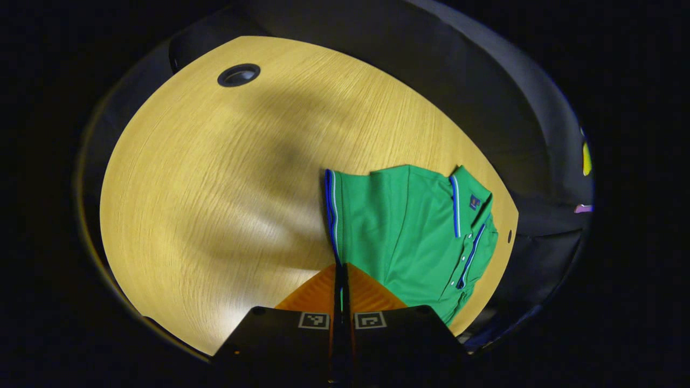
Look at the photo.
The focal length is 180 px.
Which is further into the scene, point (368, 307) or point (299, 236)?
point (299, 236)
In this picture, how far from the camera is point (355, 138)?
0.171 m
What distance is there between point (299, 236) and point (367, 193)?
0.079 m
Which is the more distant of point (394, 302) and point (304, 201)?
point (304, 201)
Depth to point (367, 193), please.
0.166 m
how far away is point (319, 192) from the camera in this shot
0.154 m
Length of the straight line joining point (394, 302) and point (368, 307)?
0.016 m
